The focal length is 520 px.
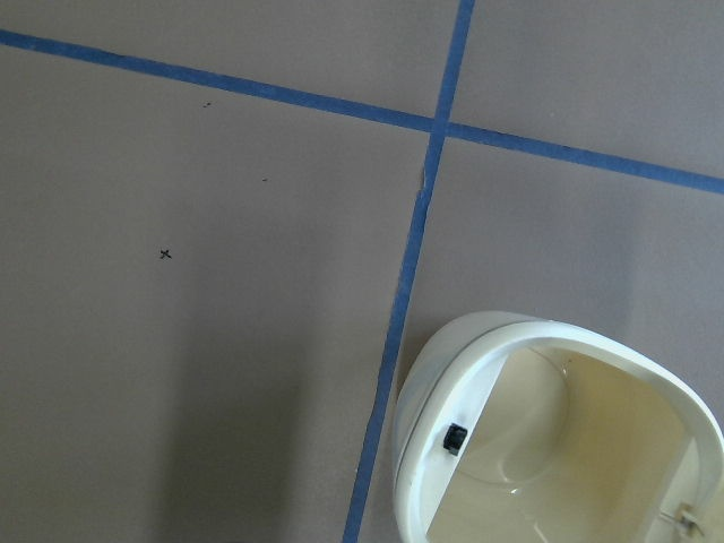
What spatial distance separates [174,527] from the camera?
0.36 metres

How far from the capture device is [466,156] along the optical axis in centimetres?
35.9

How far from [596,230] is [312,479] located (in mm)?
260

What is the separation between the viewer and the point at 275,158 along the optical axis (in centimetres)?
36.1

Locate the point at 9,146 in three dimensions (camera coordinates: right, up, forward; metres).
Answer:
(-0.247, 0.086, 0.364)

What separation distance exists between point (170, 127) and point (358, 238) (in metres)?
0.15

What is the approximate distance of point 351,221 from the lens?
1.182 feet

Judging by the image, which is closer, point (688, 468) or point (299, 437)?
point (688, 468)

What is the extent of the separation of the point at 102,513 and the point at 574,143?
41.5cm

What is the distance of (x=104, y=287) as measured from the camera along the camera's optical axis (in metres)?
0.36

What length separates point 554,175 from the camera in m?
0.36

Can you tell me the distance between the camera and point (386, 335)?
1.184 feet

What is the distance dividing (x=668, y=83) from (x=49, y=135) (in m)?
0.43

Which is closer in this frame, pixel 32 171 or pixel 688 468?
pixel 688 468

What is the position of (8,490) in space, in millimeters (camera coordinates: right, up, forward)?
(-249, -155, 365)

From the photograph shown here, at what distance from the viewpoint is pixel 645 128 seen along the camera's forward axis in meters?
0.36

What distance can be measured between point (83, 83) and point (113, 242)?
4.45 inches

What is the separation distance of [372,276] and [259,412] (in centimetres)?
12.2

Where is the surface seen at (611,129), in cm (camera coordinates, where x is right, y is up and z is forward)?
(17.0, 9.6, 35.8)

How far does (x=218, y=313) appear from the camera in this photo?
36.2 cm

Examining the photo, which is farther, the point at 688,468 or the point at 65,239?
the point at 65,239
